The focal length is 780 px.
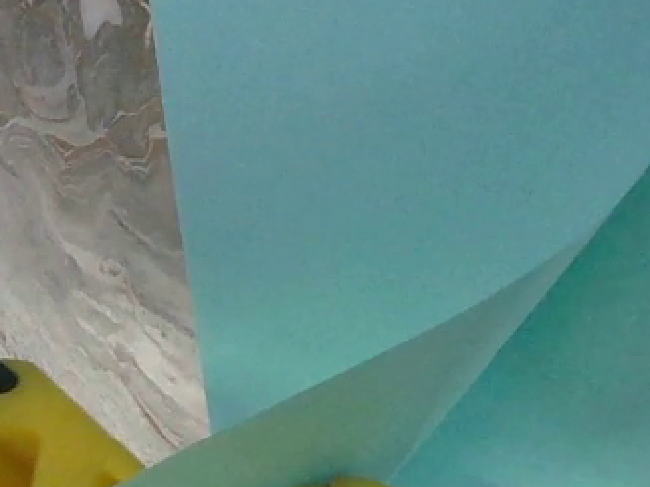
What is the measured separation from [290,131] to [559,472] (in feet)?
0.22

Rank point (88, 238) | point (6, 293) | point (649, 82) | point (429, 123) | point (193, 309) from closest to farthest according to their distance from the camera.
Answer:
1. point (649, 82)
2. point (429, 123)
3. point (193, 309)
4. point (88, 238)
5. point (6, 293)

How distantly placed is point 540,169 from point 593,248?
11mm

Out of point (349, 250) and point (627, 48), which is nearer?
point (627, 48)

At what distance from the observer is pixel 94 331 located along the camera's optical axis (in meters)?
0.23

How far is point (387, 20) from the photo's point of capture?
4.27 inches

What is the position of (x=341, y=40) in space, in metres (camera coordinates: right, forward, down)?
(0.003, 0.117, -0.031)

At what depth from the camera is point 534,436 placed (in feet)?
0.35

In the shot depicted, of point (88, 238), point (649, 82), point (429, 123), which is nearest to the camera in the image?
point (649, 82)

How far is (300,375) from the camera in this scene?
0.484 ft

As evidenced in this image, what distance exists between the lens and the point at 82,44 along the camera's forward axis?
0.630 feet

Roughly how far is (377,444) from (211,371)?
0.10 metres

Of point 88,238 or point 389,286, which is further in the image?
point 88,238

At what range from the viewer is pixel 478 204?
4.06 inches

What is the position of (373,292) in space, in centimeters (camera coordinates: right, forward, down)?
(0.8, 12.4, 0.8)

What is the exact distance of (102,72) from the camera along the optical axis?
0.612 ft

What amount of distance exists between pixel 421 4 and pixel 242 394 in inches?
3.83

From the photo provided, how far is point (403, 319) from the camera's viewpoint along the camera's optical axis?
4.74 inches

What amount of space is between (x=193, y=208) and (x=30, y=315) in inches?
5.82

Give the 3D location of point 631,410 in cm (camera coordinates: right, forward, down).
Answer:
(3.7, 9.4, 2.0)

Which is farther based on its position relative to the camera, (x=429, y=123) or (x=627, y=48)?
(x=429, y=123)

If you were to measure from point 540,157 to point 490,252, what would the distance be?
0.051 ft

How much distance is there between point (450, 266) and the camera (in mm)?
110
